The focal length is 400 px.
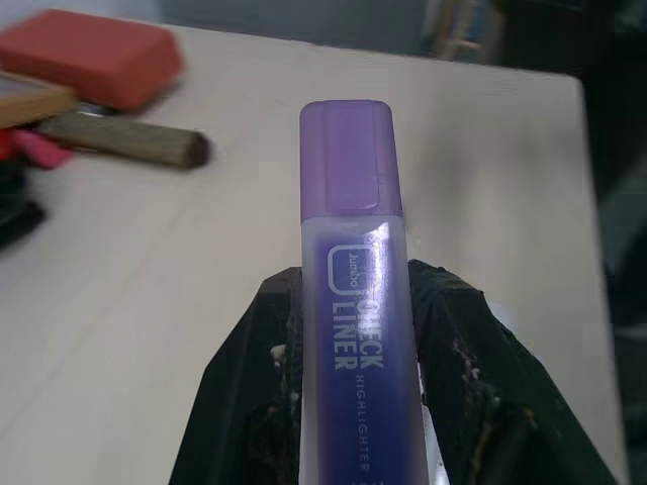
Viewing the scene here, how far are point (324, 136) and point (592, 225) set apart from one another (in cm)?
37.4

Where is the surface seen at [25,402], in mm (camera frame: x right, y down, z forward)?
(-214, 114, 285)

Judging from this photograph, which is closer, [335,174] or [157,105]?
[335,174]

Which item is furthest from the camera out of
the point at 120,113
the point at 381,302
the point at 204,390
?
the point at 120,113

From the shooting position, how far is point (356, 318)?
0.08 m

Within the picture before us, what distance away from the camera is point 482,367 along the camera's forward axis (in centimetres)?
6.0

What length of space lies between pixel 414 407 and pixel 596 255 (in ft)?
1.16

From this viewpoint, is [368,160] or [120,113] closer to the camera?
[368,160]

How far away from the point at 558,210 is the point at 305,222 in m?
0.37

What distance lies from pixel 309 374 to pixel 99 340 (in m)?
0.29

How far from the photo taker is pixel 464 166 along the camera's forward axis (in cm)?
42.5

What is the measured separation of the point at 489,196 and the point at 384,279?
352 millimetres

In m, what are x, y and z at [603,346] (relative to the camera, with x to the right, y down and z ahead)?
(0.212, 0.076, 0.298)

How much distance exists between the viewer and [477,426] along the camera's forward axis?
0.06m

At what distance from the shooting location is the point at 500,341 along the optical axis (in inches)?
2.56

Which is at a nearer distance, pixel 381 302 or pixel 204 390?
pixel 204 390

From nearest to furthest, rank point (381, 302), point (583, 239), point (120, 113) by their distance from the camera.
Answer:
point (381, 302) < point (583, 239) < point (120, 113)

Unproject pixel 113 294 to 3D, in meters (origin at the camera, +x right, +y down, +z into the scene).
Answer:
(-0.179, 0.042, 0.340)

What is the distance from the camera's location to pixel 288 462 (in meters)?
0.06

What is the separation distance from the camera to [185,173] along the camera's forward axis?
1.423 ft

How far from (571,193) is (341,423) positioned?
1.362 feet

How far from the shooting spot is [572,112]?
1.612 ft

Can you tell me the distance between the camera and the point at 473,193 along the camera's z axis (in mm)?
400
